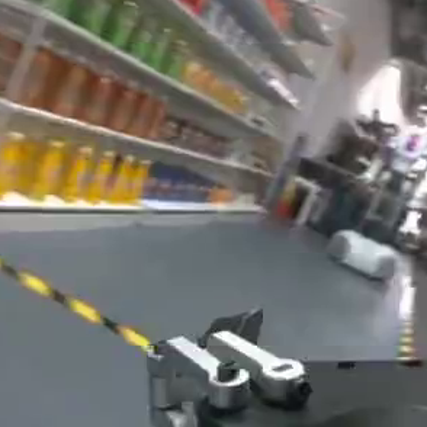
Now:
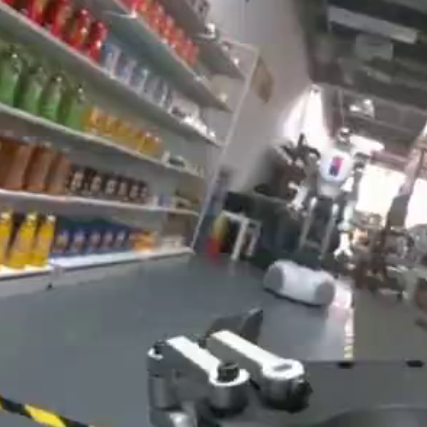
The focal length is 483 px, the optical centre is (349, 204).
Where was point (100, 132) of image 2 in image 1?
[195, 86]
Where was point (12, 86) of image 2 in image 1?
[127, 33]
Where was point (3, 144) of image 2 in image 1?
[113, 87]
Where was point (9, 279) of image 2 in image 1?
[106, 213]
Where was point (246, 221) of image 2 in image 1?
[315, 188]
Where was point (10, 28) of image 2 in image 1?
out of view
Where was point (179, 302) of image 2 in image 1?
[249, 256]
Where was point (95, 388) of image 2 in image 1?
[177, 321]
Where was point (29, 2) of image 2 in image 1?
out of view
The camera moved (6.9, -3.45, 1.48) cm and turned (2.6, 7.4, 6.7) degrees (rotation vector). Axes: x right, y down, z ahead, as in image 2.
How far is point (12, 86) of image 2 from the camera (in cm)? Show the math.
Same point in image 1: (127, 33)
Lens distortion: too large to triangulate
Depth by eye ≈ 175.4 cm
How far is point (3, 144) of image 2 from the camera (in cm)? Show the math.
Same point in image 1: (113, 87)
Lens distortion: too large to triangulate
Depth by eye ≈ 187.5 cm
